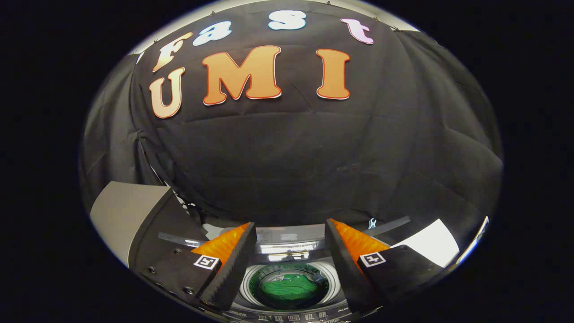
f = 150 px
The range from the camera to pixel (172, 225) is 21 centimetres.
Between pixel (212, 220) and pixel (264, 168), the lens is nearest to pixel (264, 168).
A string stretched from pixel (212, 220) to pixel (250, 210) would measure 57 centimetres.
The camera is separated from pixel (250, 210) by 95 centimetres.
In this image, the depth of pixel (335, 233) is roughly 12 centimetres.
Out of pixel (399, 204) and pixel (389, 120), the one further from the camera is pixel (399, 204).
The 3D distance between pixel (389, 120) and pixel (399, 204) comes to 66 centimetres.
